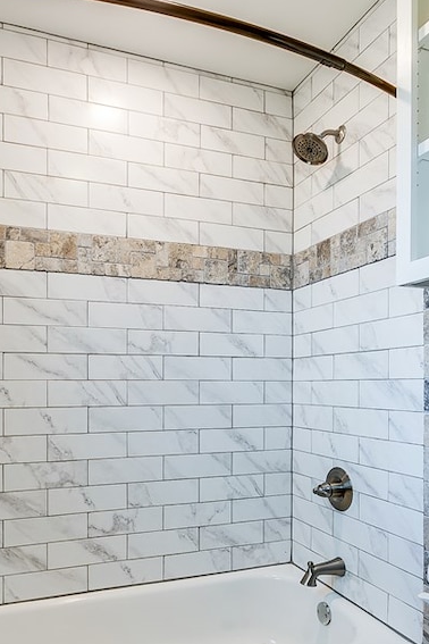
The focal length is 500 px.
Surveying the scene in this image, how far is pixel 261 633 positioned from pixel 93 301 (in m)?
1.60

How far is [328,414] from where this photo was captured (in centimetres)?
208

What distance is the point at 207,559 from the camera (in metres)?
2.09

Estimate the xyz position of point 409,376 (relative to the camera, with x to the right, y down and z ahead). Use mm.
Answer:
(650, 191, 1678)

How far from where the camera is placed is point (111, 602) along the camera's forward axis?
6.14 ft

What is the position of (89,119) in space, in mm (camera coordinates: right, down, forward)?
(-514, -806, 2111)

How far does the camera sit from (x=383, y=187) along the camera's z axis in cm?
188

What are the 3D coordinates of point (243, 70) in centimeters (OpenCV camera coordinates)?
(12, -109, 234)

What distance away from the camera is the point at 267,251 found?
2.39 m

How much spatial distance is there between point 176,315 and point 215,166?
0.70 m

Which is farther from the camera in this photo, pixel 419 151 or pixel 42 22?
pixel 42 22

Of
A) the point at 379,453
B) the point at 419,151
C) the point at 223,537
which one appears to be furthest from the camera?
the point at 223,537

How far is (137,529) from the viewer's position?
199 centimetres

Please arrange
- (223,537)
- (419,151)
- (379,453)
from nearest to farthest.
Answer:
(419,151), (379,453), (223,537)

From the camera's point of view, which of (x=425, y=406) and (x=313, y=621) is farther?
(x=313, y=621)

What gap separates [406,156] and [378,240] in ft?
1.60

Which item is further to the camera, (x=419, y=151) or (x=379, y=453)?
(x=379, y=453)

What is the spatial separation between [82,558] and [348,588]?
1068 millimetres

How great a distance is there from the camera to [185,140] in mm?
2270

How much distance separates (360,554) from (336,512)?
19cm

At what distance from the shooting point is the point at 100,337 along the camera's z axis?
203cm

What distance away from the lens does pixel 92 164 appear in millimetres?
2096

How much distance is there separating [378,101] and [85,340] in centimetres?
142
